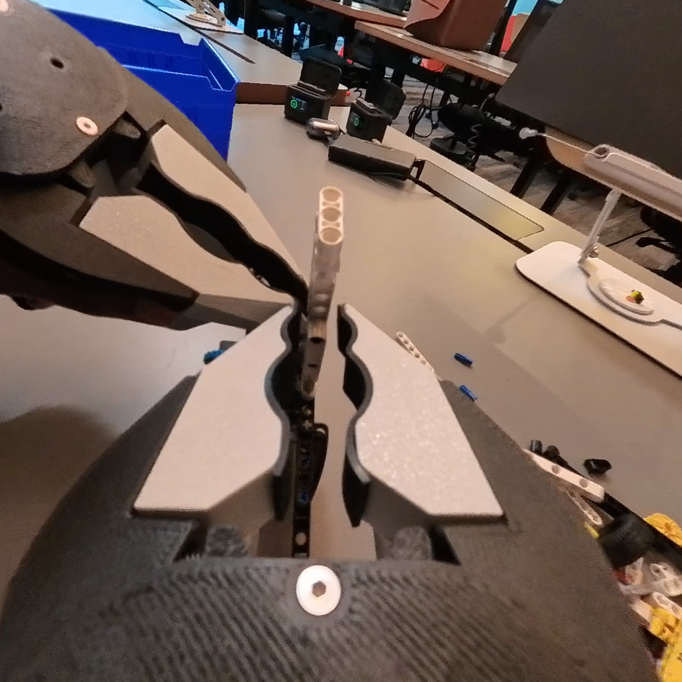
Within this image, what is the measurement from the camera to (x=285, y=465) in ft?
0.237

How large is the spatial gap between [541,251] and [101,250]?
0.536 m

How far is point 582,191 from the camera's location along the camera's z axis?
11.186 ft

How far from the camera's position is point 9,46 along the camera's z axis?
10.3 centimetres

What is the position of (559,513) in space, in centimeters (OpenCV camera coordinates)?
(3.8, 3.0, 6.6)

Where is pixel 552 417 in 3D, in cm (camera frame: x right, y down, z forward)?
(16.6, 6.1, 29.7)

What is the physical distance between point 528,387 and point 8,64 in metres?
0.353

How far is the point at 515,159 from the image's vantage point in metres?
3.500

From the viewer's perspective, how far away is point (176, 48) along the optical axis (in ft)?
1.610

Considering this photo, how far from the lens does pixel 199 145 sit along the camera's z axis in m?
0.149

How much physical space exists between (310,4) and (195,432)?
3063mm

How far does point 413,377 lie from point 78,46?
15.7 cm

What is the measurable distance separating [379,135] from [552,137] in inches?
13.72

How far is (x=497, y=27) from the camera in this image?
2638mm

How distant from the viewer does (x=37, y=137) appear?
100 millimetres

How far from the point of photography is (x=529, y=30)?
6.908 feet

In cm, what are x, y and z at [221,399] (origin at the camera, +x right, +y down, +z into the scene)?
(-2.9, 1.4, 8.6)
